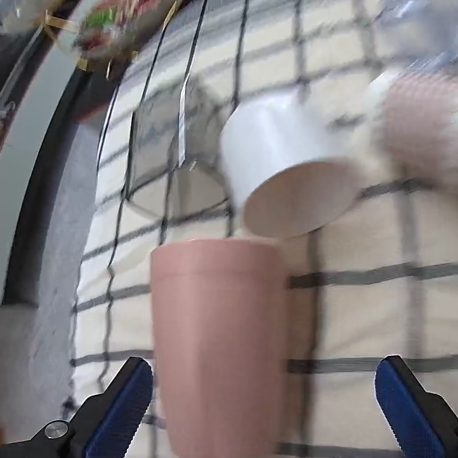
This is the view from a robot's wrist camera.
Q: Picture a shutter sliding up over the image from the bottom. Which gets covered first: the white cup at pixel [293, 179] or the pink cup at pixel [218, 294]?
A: The pink cup
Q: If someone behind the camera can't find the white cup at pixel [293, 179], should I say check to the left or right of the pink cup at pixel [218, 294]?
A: Right
